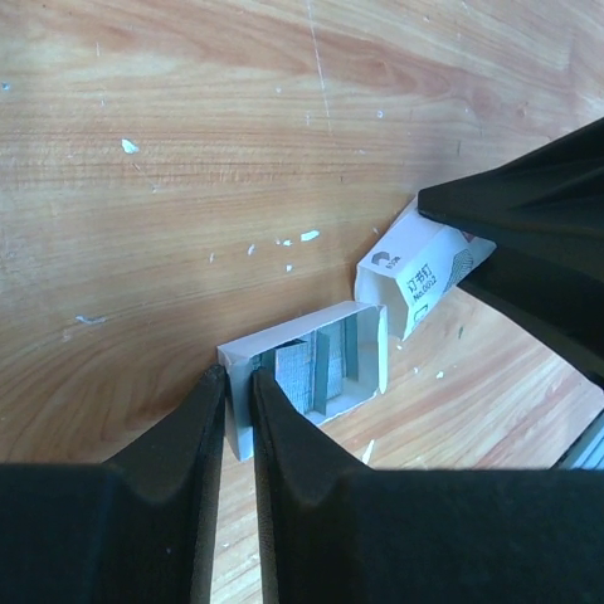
Is the small white box at (x=427, y=254) at a distance of less than 4.6 centimetres from the tips of the gripper fingers? Write 1 for yes and 0 for no.
0
